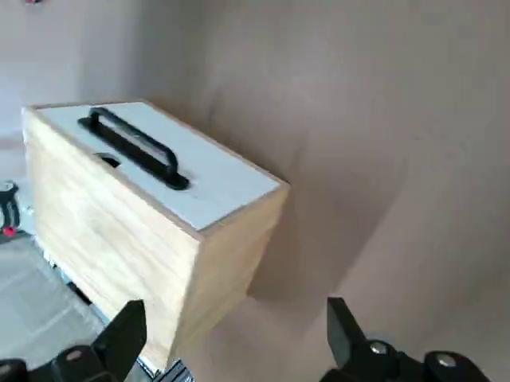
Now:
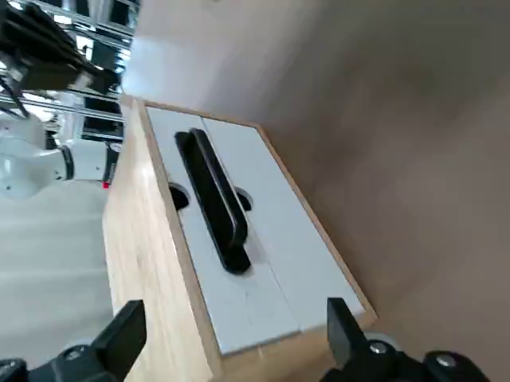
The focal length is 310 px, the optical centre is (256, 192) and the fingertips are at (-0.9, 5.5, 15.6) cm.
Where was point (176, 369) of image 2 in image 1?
[171, 269]
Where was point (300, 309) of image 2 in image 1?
[237, 195]
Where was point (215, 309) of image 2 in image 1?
[180, 211]
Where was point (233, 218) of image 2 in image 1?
[162, 155]
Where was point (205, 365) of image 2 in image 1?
[191, 239]
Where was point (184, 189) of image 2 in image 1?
[109, 154]
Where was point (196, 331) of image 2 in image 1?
[174, 226]
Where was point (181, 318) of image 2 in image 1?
[157, 230]
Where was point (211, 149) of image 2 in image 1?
[116, 117]
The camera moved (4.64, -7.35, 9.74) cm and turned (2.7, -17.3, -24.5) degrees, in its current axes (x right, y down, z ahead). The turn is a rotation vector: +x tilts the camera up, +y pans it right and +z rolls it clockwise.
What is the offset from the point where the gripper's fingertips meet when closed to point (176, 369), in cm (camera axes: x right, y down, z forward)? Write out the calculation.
In image 1: (171, 269)
Lens distortion: small
With the camera's turn undone = (171, 269) rotated by (-2.7, 17.3, 24.5) degrees = (237, 259)
Shift in y = 259 - 369 = -110 px
Pixels from centre = 259 - 192 = 67 px
Depth = (focal length · move down - pixels from centre · move ahead) / shift = (310 · (-7.35) - 67 · 9.74) / (-110) = (-2278.5 - 652.58) / (-110) = -2931.08 / (-110) = 26.6 cm
Right of the camera ≈ -6.9 cm
Down from the camera ≈ 15.4 cm
From the fingertips = (right, down, depth) - fingertips = (-6.9, 15.4, 26.6) - (-0.9, 5.5, 15.6) = (-6.0, 9.9, 11.0) cm
If I closed now, would that point be between the fingertips? no
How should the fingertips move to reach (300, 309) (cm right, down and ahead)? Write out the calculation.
In image 1: (237, 195)
Lens distortion: small
With the camera's turn undone = (237, 195) rotated by (-2.7, 17.3, 24.5) degrees = (327, 221)
Shift in y = 221 - 309 = -88 px
Pixels from centre = 221 - 192 = 29 px
Depth = (focal length · move down - pixels from centre · move ahead) / shift = (310 · (-7.35) - 29 · 9.74) / (-88) = (-2278.5 - 282.46) / (-88) = -2560.96 / (-88) = 29.1 cm
Right of the camera = (x - centre x) · depth / focal length = (300 - 256) · 29.1 / 310 = 4.1 cm
Down from the camera = (y - centre y) · depth / focal length = (309 - 192) · 29.1 / 310 = 11.0 cm
From the fingertips = (right, down, depth) - fingertips = (4.1, 11.0, 29.1) - (-0.9, 5.5, 15.6) = (5.0, 5.5, 13.5) cm
If I closed now, would that point be between the fingertips? no
